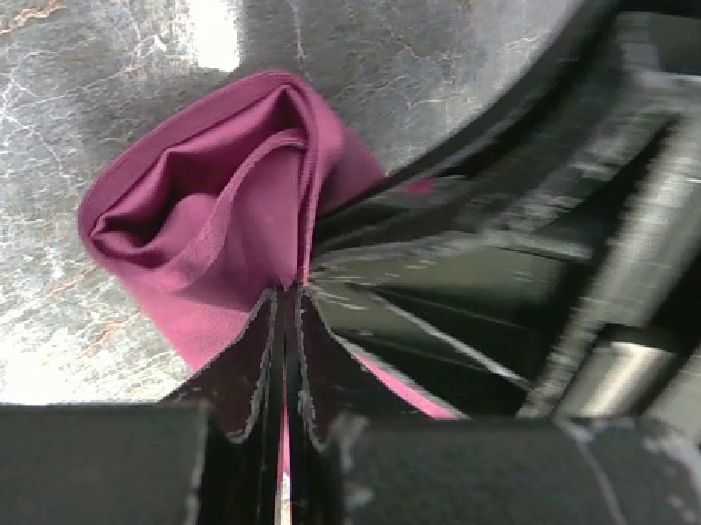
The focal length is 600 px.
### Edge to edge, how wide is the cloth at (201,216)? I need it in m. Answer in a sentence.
I'd put it at 0.070 metres.

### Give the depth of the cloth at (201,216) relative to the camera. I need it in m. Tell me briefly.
Somewhere near 0.143 metres.

